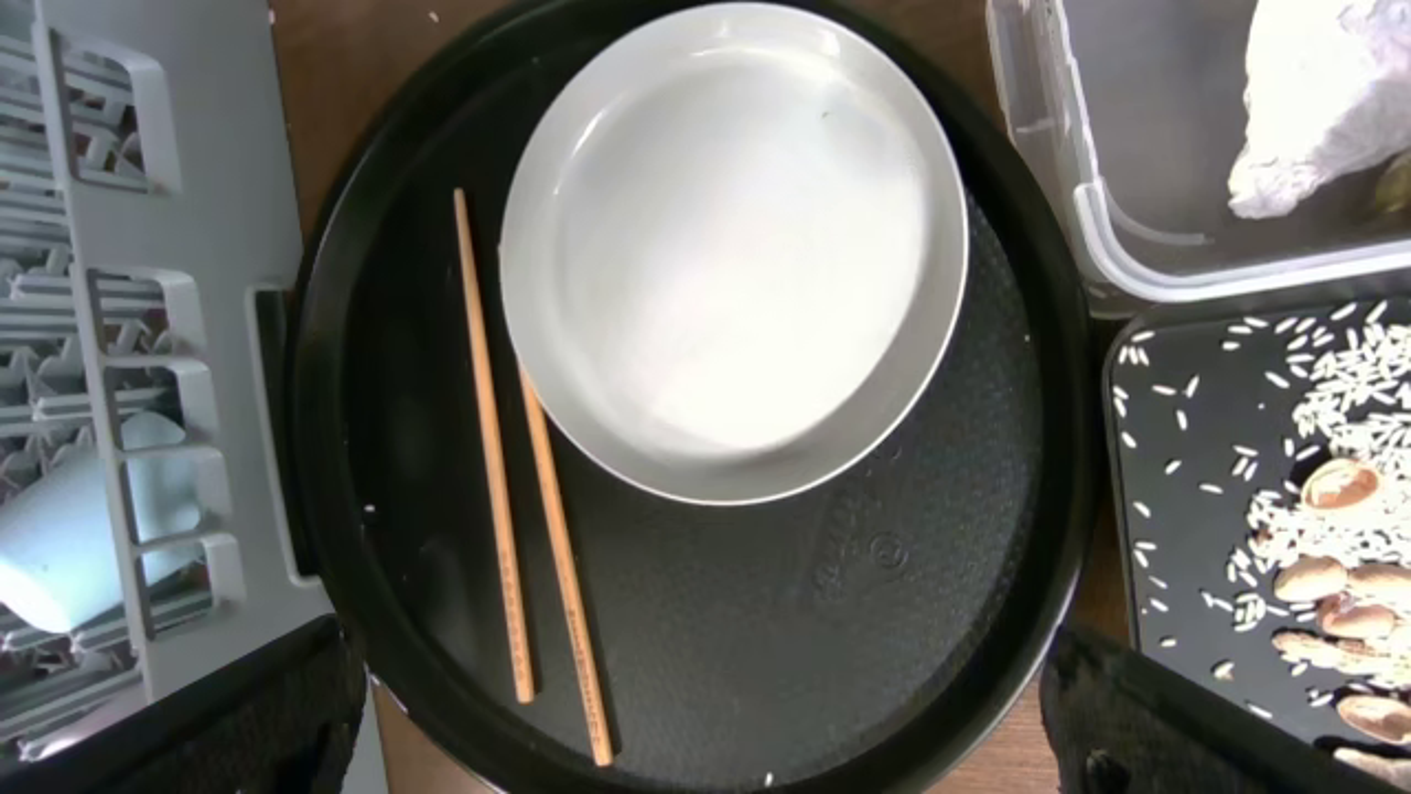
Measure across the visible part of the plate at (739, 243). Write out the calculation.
Physical span ≈ 18.7 cm
Edges: (499, 253), (966, 253)
Apparent span = 966 − 499 = 467 px
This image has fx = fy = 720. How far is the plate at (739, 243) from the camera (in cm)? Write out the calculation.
Depth = focal length × physical span / apparent span = 720 × 18.7 / 467 = 28.8 cm
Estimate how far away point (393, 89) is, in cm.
34.9
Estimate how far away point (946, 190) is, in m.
0.253
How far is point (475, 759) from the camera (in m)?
0.339
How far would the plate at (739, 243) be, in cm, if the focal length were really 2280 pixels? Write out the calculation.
Depth = focal length × physical span / apparent span = 2280 × 18.7 / 467 = 91.3 cm
